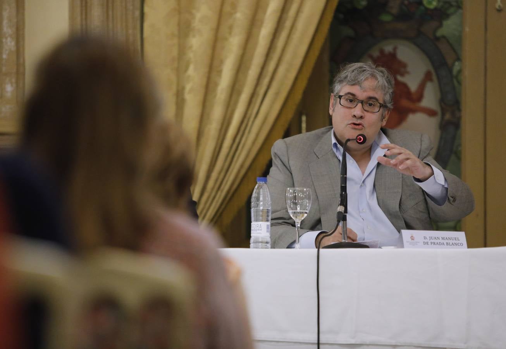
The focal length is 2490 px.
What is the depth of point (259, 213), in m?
7.044
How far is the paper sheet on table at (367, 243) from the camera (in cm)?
668.7
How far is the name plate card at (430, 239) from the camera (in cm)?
663.9
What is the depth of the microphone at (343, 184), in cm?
671.8
